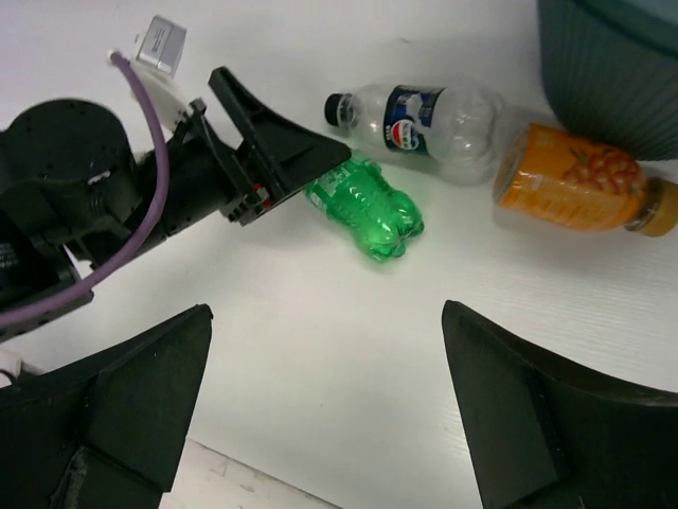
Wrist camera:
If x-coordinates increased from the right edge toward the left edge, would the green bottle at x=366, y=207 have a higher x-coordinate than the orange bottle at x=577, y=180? yes
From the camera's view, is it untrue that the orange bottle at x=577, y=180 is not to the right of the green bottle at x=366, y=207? yes
